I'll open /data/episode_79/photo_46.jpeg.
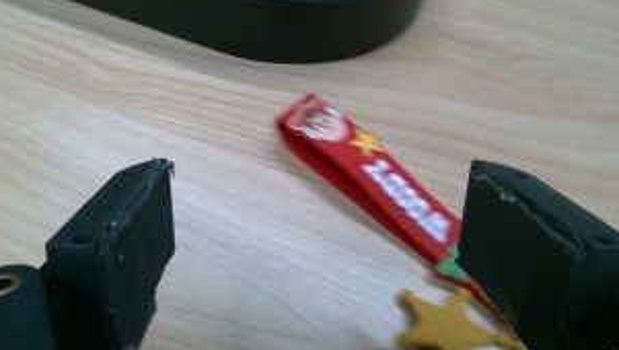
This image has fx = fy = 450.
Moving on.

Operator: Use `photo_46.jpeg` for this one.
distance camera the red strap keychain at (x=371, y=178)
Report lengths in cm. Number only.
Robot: 14.5
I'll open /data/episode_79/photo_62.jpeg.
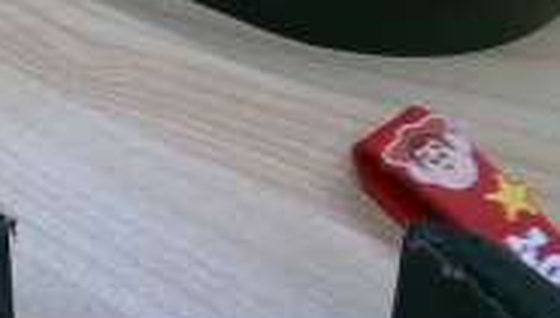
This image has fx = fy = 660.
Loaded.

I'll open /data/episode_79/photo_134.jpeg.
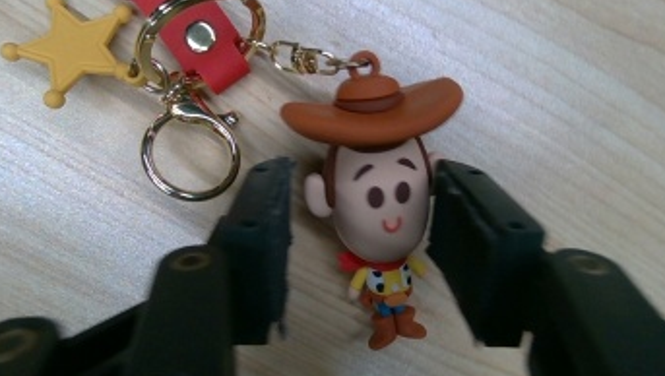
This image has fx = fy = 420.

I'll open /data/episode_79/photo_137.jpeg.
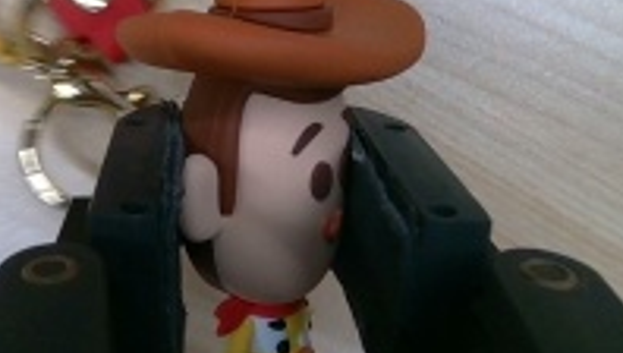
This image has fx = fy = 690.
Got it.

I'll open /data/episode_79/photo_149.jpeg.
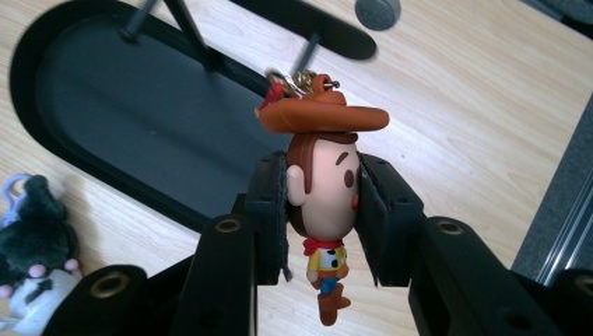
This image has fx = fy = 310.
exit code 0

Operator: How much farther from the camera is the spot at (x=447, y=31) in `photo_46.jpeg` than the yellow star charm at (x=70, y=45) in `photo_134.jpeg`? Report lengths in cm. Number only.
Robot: 12.1
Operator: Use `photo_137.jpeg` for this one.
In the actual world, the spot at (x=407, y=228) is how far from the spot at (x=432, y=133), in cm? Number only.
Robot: 6.4
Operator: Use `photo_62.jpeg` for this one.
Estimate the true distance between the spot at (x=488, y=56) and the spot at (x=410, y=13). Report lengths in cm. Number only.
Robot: 3.0
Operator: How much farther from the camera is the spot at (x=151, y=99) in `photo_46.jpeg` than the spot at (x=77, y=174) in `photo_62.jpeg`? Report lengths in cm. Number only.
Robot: 2.5
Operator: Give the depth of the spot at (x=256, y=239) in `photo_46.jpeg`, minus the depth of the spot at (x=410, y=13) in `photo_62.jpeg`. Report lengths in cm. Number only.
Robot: -3.4
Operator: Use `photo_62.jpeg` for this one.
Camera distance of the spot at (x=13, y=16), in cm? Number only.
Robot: 16.6
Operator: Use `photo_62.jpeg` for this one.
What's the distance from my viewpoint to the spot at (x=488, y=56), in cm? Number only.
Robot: 18.9
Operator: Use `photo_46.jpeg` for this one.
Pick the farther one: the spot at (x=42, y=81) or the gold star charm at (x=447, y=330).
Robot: spot at (x=42, y=81)
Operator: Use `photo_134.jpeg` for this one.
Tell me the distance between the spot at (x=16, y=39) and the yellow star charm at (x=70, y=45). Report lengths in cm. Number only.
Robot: 1.7
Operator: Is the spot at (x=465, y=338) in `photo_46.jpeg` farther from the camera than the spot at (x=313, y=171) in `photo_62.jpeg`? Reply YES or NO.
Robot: NO
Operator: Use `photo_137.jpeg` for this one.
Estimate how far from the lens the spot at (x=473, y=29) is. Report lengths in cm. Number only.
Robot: 13.9
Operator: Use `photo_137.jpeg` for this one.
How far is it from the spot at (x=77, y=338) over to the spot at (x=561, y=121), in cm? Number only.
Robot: 11.3
